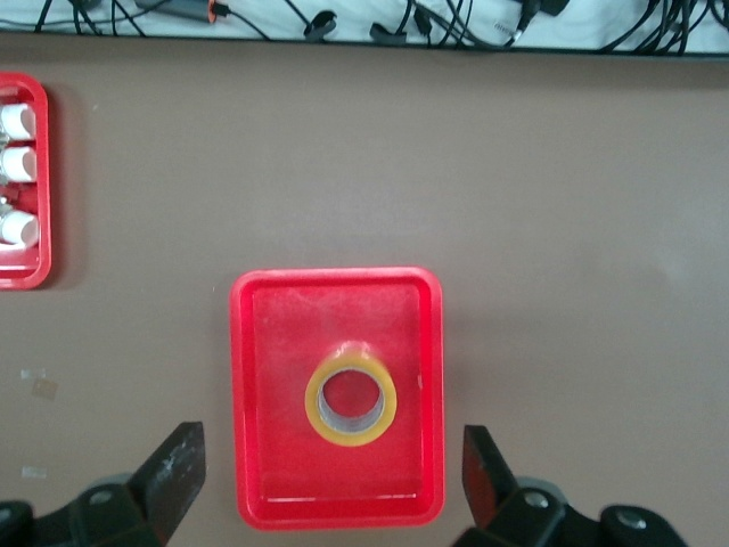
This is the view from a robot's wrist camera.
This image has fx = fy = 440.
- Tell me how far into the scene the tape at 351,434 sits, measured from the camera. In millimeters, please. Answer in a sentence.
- From where the picture was taken, the tape at 351,434 is about 537 millimeters away.
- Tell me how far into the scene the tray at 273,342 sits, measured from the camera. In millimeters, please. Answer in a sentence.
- From where the picture was taken, the tray at 273,342 is about 578 millimeters away.
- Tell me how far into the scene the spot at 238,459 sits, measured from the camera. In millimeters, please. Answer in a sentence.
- From where the picture was taken, the spot at 238,459 is about 555 millimeters away.
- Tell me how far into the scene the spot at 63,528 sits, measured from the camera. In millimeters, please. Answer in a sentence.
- From where the picture was taken, the spot at 63,528 is about 100 millimeters away.
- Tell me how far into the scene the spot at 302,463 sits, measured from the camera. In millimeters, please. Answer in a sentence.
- From where the picture was taken, the spot at 302,463 is about 584 millimeters away.
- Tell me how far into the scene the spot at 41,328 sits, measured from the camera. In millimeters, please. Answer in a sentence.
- From where the picture was taken, the spot at 41,328 is about 572 millimeters away.
